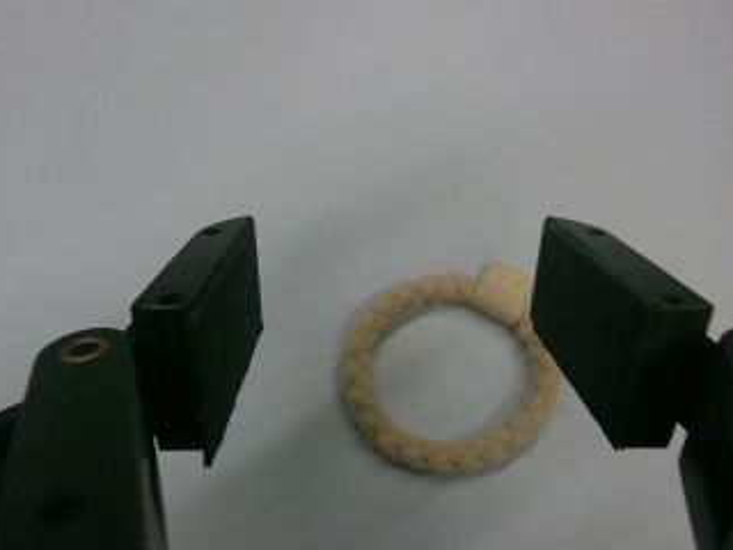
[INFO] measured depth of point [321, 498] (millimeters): 131
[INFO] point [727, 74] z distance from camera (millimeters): 187
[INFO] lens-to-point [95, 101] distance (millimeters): 183
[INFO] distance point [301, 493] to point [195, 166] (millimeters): 112
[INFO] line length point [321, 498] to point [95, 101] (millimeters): 161
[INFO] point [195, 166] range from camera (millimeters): 172
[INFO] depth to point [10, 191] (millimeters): 168
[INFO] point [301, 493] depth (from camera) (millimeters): 131
